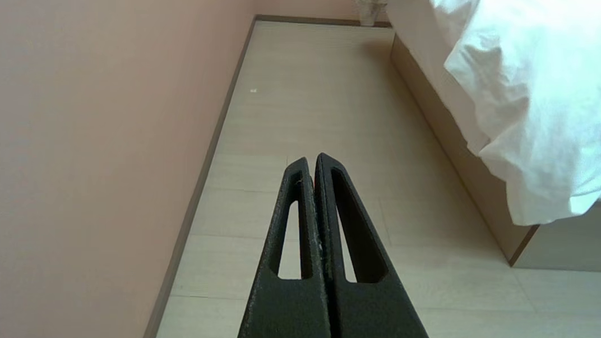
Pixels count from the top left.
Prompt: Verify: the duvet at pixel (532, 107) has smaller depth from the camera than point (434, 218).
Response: yes

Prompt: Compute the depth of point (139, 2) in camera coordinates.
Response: around 625 millimetres

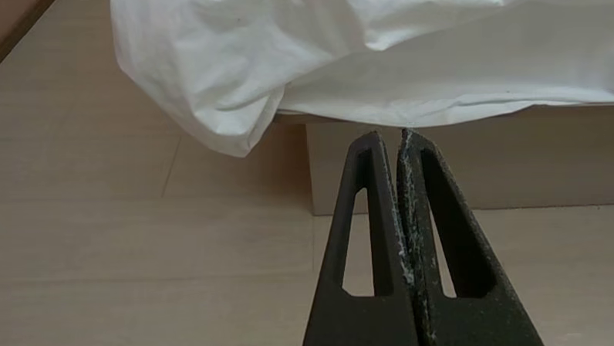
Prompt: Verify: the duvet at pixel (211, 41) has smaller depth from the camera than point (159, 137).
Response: yes

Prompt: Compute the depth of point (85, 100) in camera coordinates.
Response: around 1313 millimetres

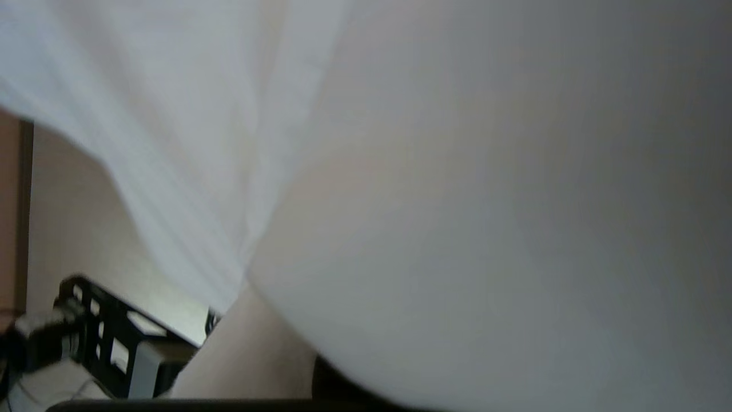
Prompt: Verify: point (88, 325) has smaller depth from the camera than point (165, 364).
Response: no

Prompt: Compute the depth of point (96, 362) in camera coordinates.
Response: around 613 millimetres

